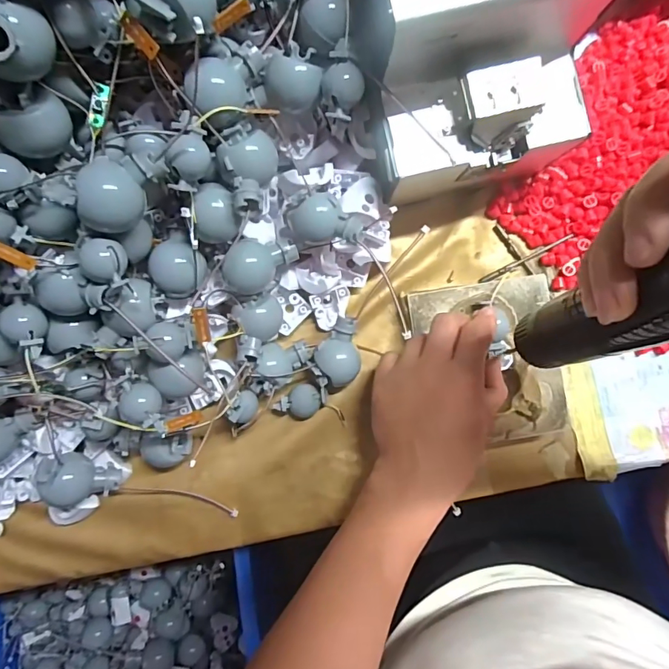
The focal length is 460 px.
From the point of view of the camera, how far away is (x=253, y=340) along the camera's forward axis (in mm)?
316

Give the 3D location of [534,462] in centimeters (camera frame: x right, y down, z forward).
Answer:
(15.4, 9.8, 36.2)

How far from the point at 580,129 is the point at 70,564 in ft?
1.589

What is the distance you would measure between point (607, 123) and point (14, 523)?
552 mm

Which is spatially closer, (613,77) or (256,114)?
(256,114)

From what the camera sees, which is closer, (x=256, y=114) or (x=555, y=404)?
(x=256, y=114)

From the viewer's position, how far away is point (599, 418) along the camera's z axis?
36.4 cm

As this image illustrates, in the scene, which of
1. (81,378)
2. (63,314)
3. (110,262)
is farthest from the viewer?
(81,378)

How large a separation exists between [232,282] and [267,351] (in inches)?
2.35

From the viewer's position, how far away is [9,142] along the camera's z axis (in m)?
0.233

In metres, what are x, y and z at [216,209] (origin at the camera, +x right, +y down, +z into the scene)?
(-0.071, -0.076, 0.270)

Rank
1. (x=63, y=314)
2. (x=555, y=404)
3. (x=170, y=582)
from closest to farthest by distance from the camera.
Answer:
(x=63, y=314), (x=555, y=404), (x=170, y=582)

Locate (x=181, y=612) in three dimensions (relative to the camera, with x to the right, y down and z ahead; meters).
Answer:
(-0.199, 0.360, 0.605)

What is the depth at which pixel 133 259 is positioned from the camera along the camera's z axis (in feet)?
0.893

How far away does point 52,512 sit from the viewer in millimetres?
347

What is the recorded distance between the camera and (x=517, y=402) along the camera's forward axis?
0.336 metres

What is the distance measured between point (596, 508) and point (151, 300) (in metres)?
0.457

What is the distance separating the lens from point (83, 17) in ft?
0.713

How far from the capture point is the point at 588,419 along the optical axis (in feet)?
1.195

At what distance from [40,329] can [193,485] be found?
0.524ft

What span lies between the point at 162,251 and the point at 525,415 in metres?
0.277

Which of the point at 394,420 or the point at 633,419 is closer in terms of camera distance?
the point at 394,420

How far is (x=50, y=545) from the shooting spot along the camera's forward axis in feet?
1.185
